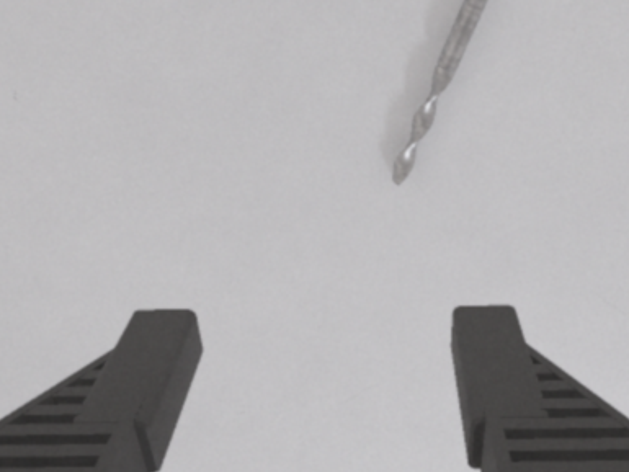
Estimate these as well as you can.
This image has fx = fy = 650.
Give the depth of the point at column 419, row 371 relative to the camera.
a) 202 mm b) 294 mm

a

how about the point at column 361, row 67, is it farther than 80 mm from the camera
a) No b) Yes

b

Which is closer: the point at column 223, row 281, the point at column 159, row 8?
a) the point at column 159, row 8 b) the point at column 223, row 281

a

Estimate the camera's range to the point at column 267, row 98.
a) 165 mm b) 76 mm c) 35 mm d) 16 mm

a

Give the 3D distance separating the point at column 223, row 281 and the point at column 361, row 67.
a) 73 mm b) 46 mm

a

